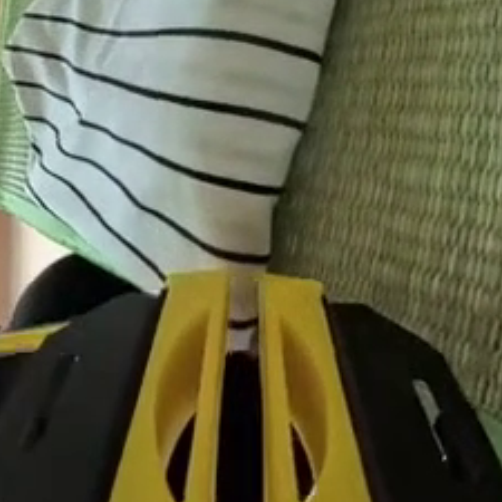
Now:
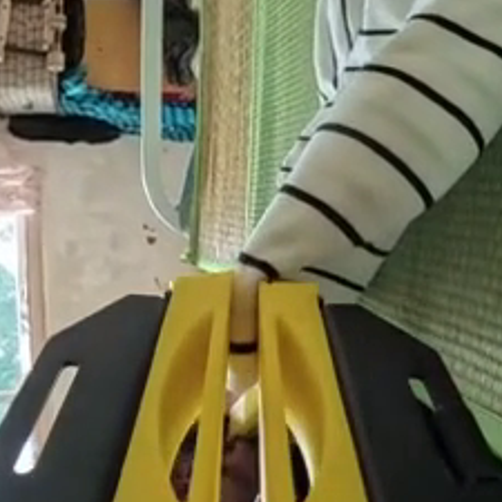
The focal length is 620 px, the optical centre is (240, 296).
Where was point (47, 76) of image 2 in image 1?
out of view
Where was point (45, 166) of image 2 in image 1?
out of view
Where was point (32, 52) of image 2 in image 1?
out of view
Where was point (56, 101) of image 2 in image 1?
out of view
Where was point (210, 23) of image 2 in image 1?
out of view
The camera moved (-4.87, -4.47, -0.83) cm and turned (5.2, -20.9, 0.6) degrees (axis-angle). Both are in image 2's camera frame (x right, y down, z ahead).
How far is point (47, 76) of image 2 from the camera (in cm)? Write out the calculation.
In image 1: out of view, so can't triangulate
Depth by eye ≈ 270.3 cm
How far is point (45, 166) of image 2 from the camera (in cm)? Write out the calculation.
In image 1: out of view, so can't triangulate
Depth by eye ≈ 354.1 cm
